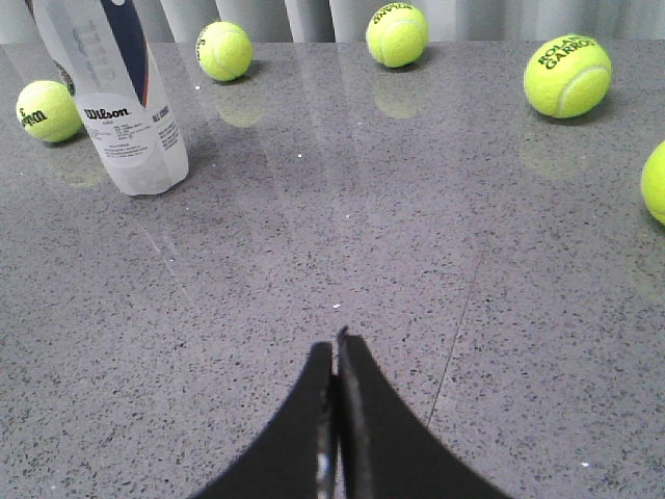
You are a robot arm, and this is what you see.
depth excess of the spot at (139, 93) over the spot at (298, 278):
5.4 centimetres.
depth reading for the can near (120, 99):
39.4 centimetres.
depth to the spot at (163, 483):
25.5 centimetres.
the spot at (31, 155) or the spot at (340, 374) farther away:
The spot at (31, 155).
depth reading for the spot at (444, 235):
35.4 centimetres.
the spot at (14, 43) depth (from camera):
95.5 centimetres.
Distance (the spot at (139, 93), the can near (120, 99)):
1.6 centimetres.
